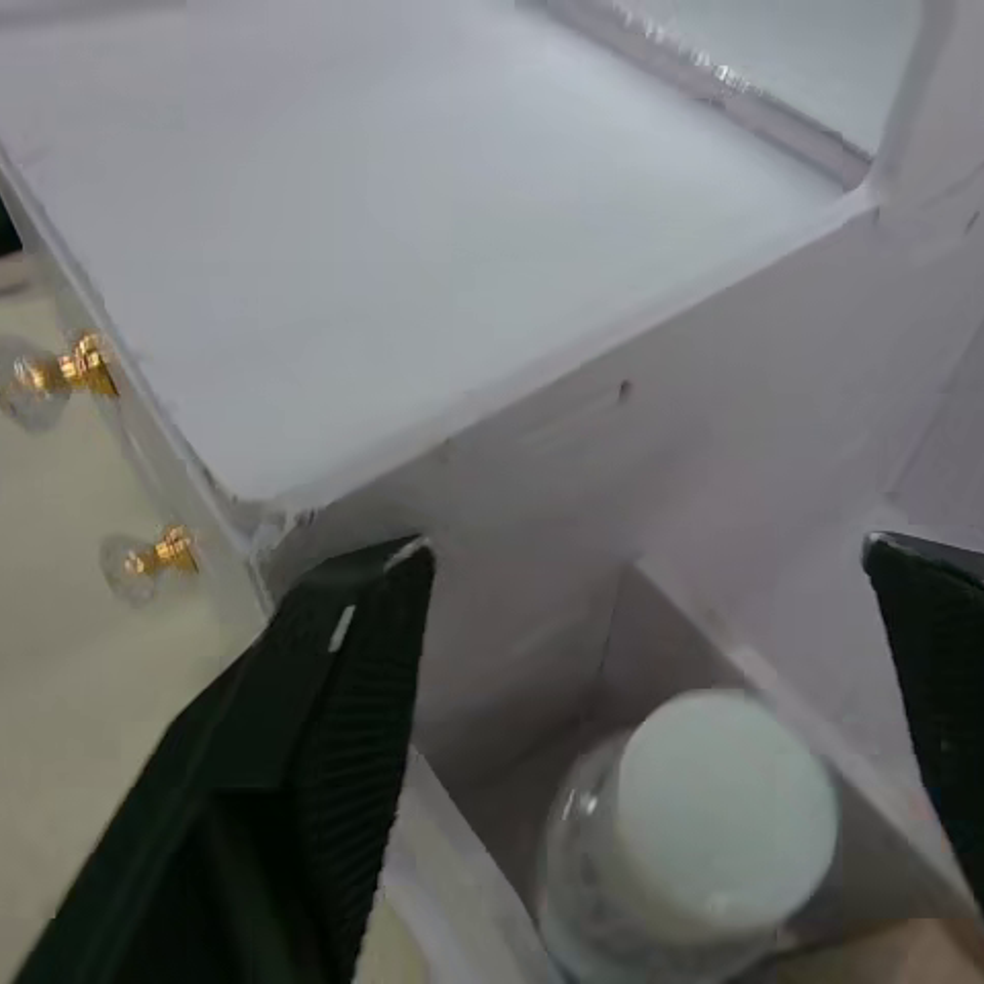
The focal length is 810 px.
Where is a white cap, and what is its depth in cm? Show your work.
Location: (728, 814)
Edges: (629, 906), (797, 738)
Size in the image = sqrt((797 - 629)^2 + (906 - 738)^2) = 238 px
Physical size ≈ 2.7 cm
Depth = focal length * physical size / size in the image = 810 * 2.7 / 238 = 9.2 cm
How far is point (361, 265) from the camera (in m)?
0.130
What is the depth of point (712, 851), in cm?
8.7
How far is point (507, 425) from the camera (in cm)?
10.2
